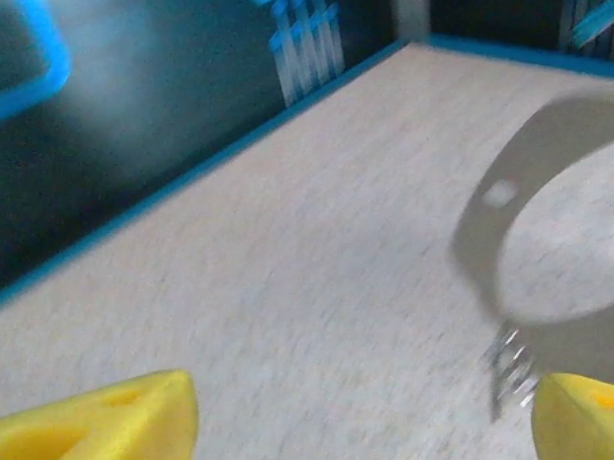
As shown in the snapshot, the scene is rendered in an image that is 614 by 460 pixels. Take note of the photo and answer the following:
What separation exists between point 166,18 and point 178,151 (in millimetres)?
150

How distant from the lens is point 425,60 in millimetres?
768

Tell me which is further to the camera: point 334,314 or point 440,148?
point 440,148

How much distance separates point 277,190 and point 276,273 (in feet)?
0.421

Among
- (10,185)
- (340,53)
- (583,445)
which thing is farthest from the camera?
(340,53)

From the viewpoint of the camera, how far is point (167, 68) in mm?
592

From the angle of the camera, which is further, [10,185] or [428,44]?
[428,44]

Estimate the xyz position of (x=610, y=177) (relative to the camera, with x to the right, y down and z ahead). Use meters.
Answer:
(0.298, -0.052, 0.490)

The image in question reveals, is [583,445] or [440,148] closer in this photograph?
[583,445]

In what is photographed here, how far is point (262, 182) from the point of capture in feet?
1.944

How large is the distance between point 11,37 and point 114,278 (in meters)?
0.231

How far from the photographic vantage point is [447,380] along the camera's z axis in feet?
1.188

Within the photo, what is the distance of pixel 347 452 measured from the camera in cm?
33.8

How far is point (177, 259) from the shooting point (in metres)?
0.517

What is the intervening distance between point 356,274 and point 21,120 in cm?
34.0

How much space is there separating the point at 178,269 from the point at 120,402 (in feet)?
1.421

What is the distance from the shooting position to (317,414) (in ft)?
1.191

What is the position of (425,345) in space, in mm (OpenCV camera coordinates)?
(88, 85, 387)

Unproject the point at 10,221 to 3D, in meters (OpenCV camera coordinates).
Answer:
(-0.283, -0.009, 0.530)

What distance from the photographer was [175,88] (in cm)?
60.8

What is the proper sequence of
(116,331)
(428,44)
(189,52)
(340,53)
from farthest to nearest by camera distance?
1. (428,44)
2. (340,53)
3. (189,52)
4. (116,331)

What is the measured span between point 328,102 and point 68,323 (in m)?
0.419

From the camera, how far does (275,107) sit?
725 mm
